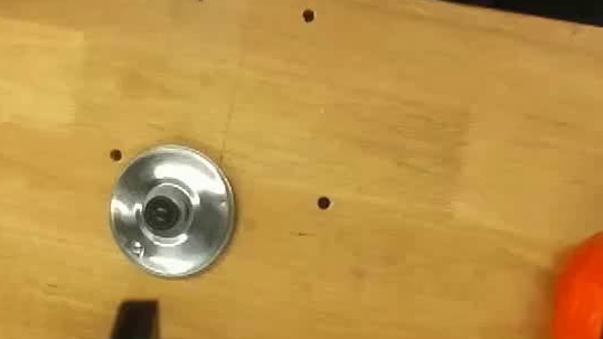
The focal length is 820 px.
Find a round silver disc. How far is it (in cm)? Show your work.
Location: (173, 203)
Opposite edges: (172, 146), (172, 276)
Span in pixels = 276 - 146 = 130 px
Physical span: about 9.5 cm
Distance from the camera = focal length * physical span / span in pixels = 820 * 9.5 / 130 = 59.9 cm
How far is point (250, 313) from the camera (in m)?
0.599
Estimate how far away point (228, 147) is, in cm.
59.6
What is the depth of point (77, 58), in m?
0.617
